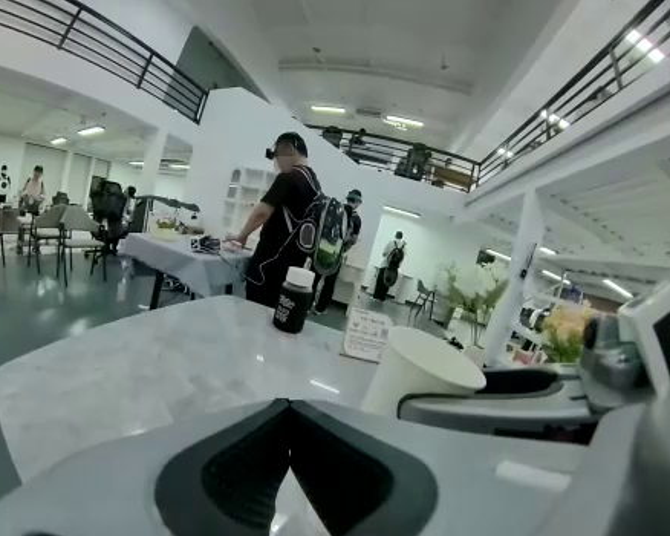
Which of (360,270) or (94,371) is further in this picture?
(360,270)

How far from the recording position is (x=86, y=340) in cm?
23.3

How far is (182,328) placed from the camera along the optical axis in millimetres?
395

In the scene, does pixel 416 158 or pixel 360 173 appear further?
pixel 416 158

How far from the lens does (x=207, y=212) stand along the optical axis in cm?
374.0

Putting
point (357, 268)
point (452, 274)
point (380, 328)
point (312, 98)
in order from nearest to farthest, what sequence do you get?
point (452, 274), point (380, 328), point (357, 268), point (312, 98)

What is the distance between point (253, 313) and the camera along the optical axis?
0.600 meters

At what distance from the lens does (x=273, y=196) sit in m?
1.170

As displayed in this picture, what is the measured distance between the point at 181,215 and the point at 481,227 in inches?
241.54

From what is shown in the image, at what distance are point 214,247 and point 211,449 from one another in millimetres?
1352

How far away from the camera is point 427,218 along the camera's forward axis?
17.210 ft

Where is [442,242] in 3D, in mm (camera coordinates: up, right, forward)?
(586, 2446, 5184)

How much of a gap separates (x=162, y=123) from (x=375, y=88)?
16.371 ft

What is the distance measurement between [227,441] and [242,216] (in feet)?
13.385

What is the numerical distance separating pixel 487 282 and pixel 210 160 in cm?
465.9

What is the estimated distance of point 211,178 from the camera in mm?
3728

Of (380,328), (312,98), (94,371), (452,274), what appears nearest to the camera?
(94,371)

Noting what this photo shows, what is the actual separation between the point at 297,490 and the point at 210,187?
452.1cm

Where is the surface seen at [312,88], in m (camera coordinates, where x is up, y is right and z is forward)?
(4.925, -0.420, 5.533)

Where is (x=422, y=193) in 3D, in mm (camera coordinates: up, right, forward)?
(1617, 1937, 4981)

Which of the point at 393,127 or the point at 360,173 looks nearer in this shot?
the point at 360,173

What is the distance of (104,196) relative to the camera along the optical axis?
2.063m

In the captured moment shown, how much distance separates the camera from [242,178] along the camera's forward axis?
3.657 metres
